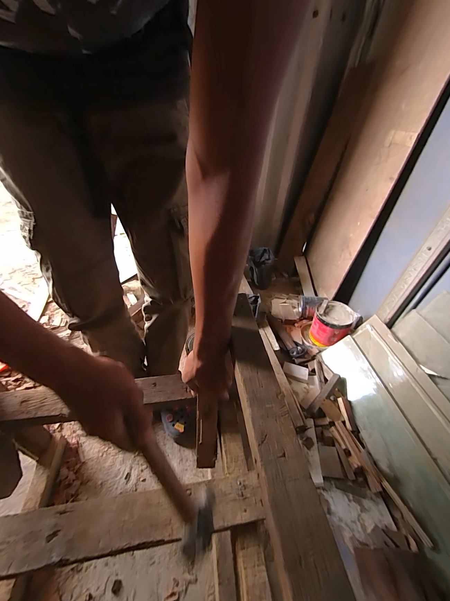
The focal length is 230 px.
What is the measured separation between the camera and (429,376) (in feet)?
2.257

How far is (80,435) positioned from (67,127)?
802 mm

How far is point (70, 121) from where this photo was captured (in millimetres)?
332

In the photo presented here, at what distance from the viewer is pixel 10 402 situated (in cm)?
43.1

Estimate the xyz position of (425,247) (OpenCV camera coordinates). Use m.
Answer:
(0.628, -0.165, 0.725)

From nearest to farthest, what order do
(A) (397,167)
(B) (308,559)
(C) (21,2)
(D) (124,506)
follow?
(C) (21,2) → (B) (308,559) → (D) (124,506) → (A) (397,167)

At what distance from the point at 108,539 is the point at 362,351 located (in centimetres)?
87.7

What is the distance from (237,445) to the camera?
420 millimetres

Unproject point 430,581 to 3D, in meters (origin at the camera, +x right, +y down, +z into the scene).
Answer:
(0.457, 0.623, 0.515)

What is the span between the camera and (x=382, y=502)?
0.625 meters

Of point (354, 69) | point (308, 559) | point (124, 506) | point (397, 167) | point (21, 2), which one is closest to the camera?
point (21, 2)

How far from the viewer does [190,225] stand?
0.257 metres

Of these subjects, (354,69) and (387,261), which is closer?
(387,261)

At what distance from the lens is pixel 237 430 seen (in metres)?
0.440

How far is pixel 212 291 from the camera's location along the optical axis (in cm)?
28.1

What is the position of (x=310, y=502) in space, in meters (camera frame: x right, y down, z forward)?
(0.079, 0.186, 0.213)

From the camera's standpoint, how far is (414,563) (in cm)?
53.6

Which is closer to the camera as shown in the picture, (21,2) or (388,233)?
(21,2)

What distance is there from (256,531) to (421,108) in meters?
1.163

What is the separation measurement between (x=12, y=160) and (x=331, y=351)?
106.7 cm

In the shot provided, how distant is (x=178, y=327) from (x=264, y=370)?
385 millimetres

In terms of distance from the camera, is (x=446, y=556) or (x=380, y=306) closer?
(x=446, y=556)

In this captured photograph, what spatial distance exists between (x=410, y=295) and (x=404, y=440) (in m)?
0.455
